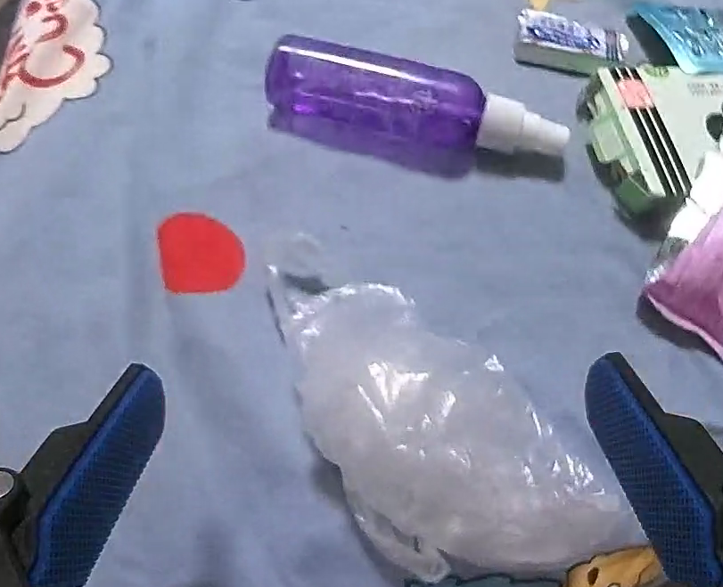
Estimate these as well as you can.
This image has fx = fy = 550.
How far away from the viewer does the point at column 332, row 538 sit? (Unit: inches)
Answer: 6.5 inches
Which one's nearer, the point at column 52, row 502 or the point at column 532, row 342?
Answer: the point at column 52, row 502
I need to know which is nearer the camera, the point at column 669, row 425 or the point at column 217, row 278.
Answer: the point at column 669, row 425
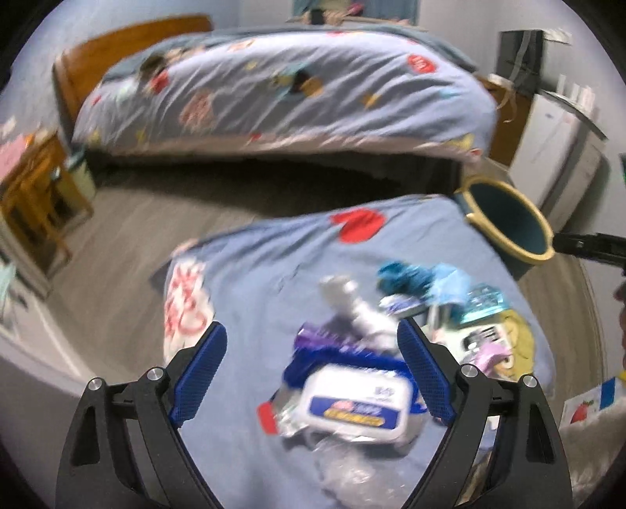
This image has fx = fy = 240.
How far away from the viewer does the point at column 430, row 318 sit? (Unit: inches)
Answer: 9.3 inches
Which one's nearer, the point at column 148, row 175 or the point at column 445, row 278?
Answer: the point at column 445, row 278
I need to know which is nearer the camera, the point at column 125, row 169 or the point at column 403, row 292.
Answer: the point at column 403, row 292
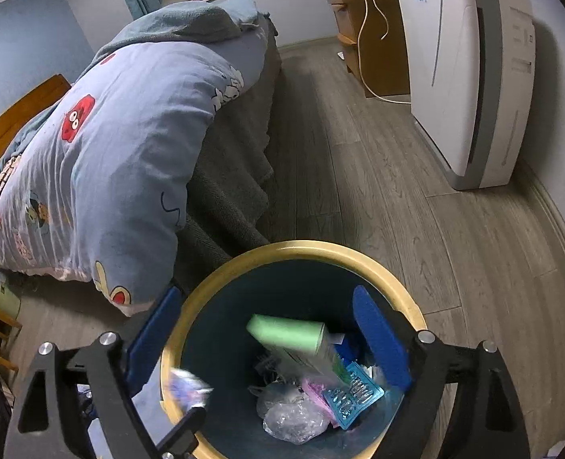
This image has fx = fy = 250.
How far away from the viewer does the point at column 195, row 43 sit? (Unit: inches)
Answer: 12.2 inches
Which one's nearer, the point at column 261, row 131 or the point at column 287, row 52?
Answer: the point at column 261, row 131
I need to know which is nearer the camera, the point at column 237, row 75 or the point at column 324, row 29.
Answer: the point at column 237, row 75
